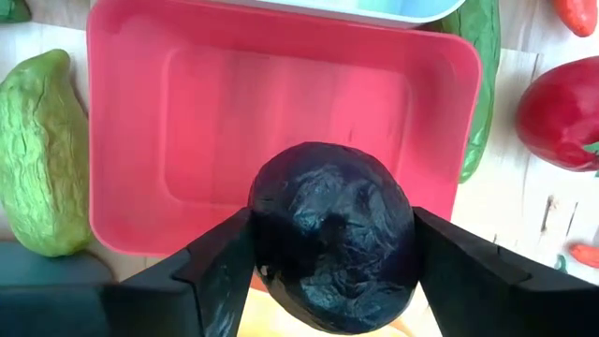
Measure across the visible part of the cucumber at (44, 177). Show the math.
Real span ≈ 12.2 cm
Edge pixels: (40, 55), (47, 256)
Span in the image = √((47 - 40)² + (256 - 55)²) = 201 px
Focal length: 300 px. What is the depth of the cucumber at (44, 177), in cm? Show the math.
Distance = focal length · real span / span in the image = 300 · 12.2 / 201 = 18.2 cm
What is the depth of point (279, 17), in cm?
13.6
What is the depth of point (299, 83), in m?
0.207
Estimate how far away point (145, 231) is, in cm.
17.7
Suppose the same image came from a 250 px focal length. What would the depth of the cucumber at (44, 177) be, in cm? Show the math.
Distance = focal length · real span / span in the image = 250 · 12.2 / 201 = 15.2 cm
